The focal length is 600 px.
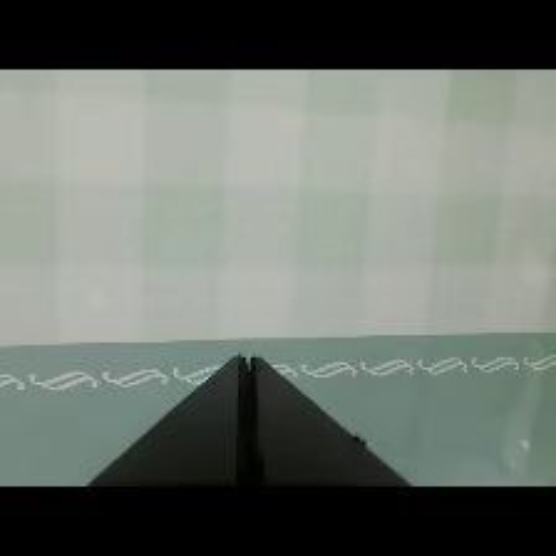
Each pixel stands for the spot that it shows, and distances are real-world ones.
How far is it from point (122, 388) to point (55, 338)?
0.135 ft

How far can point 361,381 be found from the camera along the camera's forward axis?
1.077 feet

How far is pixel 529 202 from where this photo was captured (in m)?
0.329

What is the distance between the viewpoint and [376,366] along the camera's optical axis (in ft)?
1.077

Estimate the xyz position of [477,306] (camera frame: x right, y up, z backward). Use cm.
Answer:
(12.3, -1.1, -33.5)

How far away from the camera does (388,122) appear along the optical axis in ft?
0.993

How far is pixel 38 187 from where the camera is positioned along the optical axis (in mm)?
270

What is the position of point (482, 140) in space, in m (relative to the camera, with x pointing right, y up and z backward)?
(0.118, 0.078, -0.316)

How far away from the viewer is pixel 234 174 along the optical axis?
0.291 m

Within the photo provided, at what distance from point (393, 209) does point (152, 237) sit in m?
0.125

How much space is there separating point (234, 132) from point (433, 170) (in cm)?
10.7

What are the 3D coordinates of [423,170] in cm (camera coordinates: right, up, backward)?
(8.6, 6.2, -31.2)

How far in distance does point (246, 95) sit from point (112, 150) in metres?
0.068

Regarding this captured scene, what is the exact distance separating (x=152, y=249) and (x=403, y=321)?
0.141m

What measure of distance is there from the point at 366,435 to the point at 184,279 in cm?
13.7

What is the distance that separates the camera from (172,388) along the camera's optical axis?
30.5 cm

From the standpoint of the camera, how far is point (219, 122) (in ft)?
0.932

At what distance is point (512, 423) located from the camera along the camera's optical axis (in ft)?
1.166
